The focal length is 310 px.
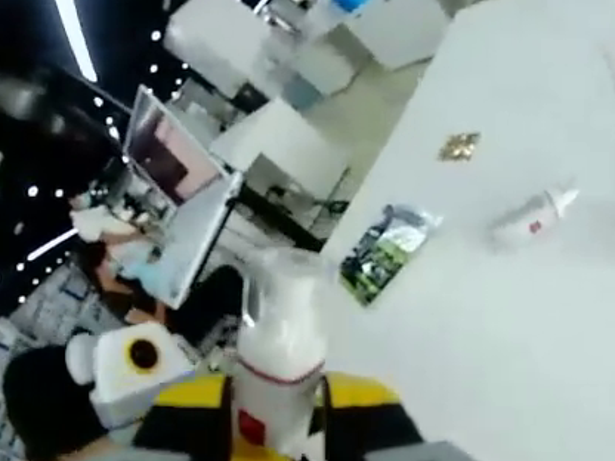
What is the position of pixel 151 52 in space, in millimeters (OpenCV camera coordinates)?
(-2506, -3012, 4049)

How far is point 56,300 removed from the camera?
4.161 meters

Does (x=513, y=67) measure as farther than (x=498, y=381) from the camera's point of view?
Yes

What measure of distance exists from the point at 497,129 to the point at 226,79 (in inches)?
183.54

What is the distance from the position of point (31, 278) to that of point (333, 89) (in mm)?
6126

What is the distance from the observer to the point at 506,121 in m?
0.384

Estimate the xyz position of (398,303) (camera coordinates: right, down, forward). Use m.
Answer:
(0.114, 0.090, 0.366)

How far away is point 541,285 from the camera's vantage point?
0.237 m

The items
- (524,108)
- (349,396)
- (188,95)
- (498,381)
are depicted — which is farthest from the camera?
(188,95)

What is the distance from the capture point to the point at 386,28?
7.391 ft

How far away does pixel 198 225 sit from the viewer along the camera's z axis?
21.45 inches

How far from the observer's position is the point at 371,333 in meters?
0.367

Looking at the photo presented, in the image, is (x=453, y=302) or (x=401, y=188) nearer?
(x=453, y=302)

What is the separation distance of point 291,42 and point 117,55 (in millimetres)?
2466

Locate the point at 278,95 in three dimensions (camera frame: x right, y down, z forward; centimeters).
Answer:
(-38.6, -196.5, 417.9)

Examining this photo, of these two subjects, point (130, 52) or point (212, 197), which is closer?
point (212, 197)

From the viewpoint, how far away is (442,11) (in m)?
1.895

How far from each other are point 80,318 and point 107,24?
481.8 centimetres

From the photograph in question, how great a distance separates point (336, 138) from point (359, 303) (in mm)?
2576

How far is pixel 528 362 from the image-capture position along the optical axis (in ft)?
0.677

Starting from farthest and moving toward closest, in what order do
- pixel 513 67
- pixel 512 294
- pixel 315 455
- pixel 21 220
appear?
1. pixel 21 220
2. pixel 513 67
3. pixel 315 455
4. pixel 512 294

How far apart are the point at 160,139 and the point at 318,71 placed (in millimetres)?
3298

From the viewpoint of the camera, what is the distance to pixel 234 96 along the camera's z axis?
460.5cm
